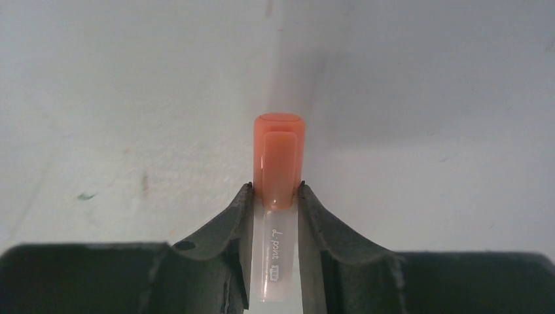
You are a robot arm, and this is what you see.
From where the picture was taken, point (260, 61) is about 0.151 meters away.
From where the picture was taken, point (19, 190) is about 0.198 meters away.
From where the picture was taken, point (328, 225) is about 0.090 meters away.
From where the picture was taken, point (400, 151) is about 0.167 meters away.
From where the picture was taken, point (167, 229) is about 0.205 meters away.
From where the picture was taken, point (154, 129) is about 0.172 meters away.
